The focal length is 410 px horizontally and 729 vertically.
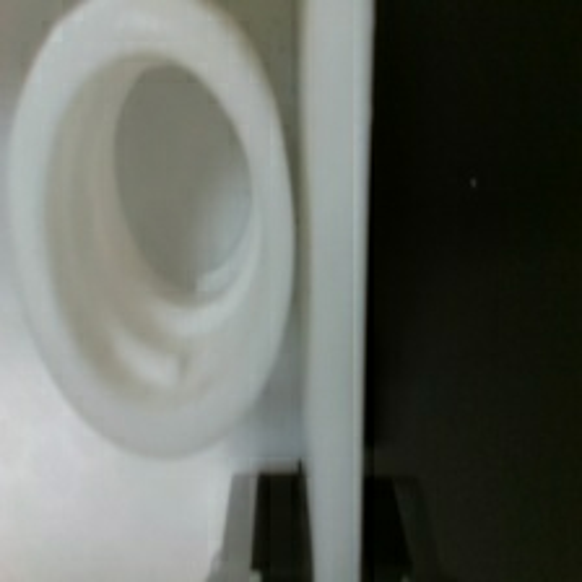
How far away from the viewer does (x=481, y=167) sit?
89 mm

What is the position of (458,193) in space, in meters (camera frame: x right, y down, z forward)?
(0.036, -0.011, 0.090)

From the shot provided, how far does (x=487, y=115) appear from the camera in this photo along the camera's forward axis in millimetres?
87

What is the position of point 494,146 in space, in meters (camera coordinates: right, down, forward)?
(0.043, -0.017, 0.088)

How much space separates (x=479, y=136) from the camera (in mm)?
88

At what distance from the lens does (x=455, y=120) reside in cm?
8.7

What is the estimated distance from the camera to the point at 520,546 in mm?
109

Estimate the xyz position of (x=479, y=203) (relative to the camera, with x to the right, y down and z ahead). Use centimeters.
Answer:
(4.0, -1.0, 9.0)

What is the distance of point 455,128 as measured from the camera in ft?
0.286

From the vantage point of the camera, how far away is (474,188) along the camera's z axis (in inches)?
3.53

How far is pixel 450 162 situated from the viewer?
88 millimetres

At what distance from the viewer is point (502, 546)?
109 mm
